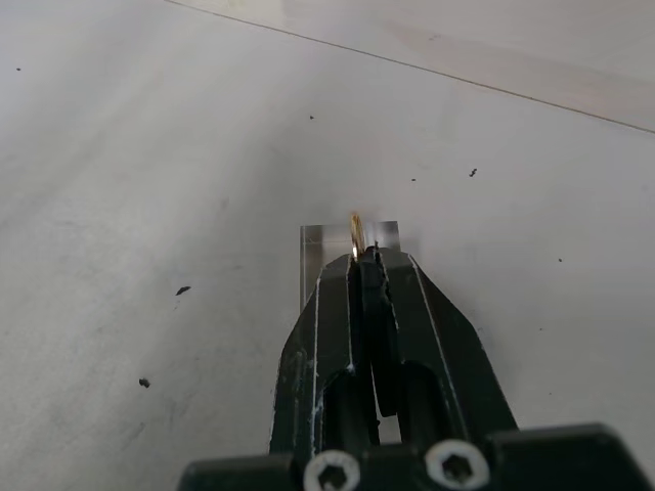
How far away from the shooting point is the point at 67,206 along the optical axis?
0.138m

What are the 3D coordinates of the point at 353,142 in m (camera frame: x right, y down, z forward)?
(0.011, -0.037, 0.147)

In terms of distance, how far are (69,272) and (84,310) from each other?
15 millimetres

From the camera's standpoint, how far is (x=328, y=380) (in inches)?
2.40

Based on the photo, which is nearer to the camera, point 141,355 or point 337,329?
point 337,329

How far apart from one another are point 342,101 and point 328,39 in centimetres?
4.0

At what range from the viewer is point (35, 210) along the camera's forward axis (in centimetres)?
13.7

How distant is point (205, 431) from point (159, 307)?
1.52 inches

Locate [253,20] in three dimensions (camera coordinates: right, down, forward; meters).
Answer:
(-0.032, -0.103, 0.184)

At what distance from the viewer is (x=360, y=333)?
0.227 feet

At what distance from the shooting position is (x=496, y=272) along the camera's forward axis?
4.66 inches

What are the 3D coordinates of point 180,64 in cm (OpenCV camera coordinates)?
(-6.0, -7.6, 17.0)

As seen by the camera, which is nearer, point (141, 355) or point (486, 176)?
point (141, 355)

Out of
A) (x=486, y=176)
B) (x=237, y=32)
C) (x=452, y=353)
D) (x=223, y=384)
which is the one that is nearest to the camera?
(x=452, y=353)

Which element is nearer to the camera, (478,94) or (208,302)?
(208,302)

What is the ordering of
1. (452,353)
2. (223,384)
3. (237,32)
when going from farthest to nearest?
(237,32) → (223,384) → (452,353)

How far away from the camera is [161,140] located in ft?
0.494

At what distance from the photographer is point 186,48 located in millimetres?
175

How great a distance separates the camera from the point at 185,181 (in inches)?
5.56

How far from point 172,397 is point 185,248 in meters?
0.045

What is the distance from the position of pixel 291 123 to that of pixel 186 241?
0.196 ft

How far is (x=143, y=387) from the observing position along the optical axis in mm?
110

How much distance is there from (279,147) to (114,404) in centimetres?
9.7
